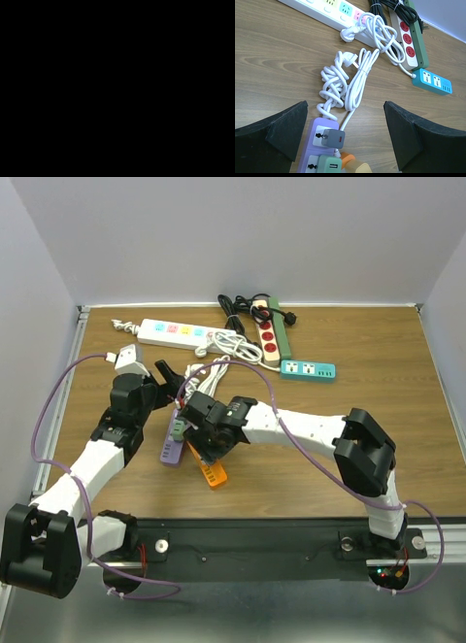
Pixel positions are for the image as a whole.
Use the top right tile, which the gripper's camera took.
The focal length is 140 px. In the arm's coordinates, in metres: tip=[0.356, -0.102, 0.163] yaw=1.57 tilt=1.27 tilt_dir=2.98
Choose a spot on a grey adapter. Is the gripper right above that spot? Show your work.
Grey adapter: pixel (333, 137)
Going straight down, the gripper lands at: (318, 118)
Error right in the image ~ 0.019 m
Error up in the image ~ -0.033 m
Image right, in the arm's axes = (cos(yaw), sin(yaw)) = (cos(1.57), sin(1.57)) = (0.001, 1.000)
Image up, in the arm's axes = (-sin(yaw), cos(yaw)) = (-1.000, 0.001)
Move = error right * image right + error up * image up = 0.019 * (0.001, 1.000) + (-0.033) * (-1.000, 0.001) = (0.033, 0.019) m
Goal = tip + move = (0.356, -0.102) + (0.033, 0.019) = (0.389, -0.083) m
Length of the move = sqrt(0.033**2 + 0.019**2) = 0.038 m
Lined up (within 0.02 m)? 0.038 >= 0.02, so no
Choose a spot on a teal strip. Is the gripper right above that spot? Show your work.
Teal strip: pixel (431, 81)
Going straight down, the gripper lands at: (318, 118)
Error right in the image ~ 0.351 m
Error up in the image ~ 0.133 m
Image right, in the arm's axes = (cos(yaw), sin(yaw)) = (cos(1.57), sin(1.57)) = (0.001, 1.000)
Image up, in the arm's axes = (-sin(yaw), cos(yaw)) = (-1.000, 0.001)
Move = error right * image right + error up * image up = 0.351 * (0.001, 1.000) + 0.133 * (-1.000, 0.001) = (-0.133, 0.351) m
Goal = tip + move = (0.356, -0.102) + (-0.133, 0.351) = (0.223, 0.249) m
Length of the move = sqrt((-0.133)**2 + 0.351**2) = 0.375 m
Lined up (within 0.02 m)? 0.375 >= 0.02, so no
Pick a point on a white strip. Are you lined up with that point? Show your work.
White strip: pixel (325, 7)
Going straight down, the gripper lands at: (318, 118)
Error right in the image ~ -0.002 m
Error up in the image ~ 0.257 m
Image right, in the arm's axes = (cos(yaw), sin(yaw)) = (cos(1.57), sin(1.57)) = (0.001, 1.000)
Image up, in the arm's axes = (-sin(yaw), cos(yaw)) = (-1.000, 0.001)
Move = error right * image right + error up * image up = -0.002 * (0.001, 1.000) + 0.257 * (-1.000, 0.001) = (-0.257, -0.002) m
Goal = tip + move = (0.356, -0.102) + (-0.257, -0.002) = (0.099, -0.104) m
Length of the move = sqrt((-0.257)**2 + (-0.002)**2) = 0.257 m
Lined up (within 0.02 m)? 0.257 >= 0.02, so no
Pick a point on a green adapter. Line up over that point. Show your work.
Green adapter: pixel (327, 164)
Going straight down, the gripper lands at: (318, 118)
Error right in the image ~ 0.008 m
Error up in the image ~ -0.069 m
Image right, in the arm's axes = (cos(yaw), sin(yaw)) = (cos(1.57), sin(1.57)) = (0.001, 1.000)
Image up, in the arm's axes = (-sin(yaw), cos(yaw)) = (-1.000, 0.001)
Move = error right * image right + error up * image up = 0.008 * (0.001, 1.000) + (-0.069) * (-1.000, 0.001) = (0.069, 0.008) m
Goal = tip + move = (0.356, -0.102) + (0.069, 0.008) = (0.425, -0.094) m
Length of the move = sqrt(0.069**2 + 0.008**2) = 0.069 m
Lined up before moving (within 0.02 m)? 0.069 >= 0.02, so no
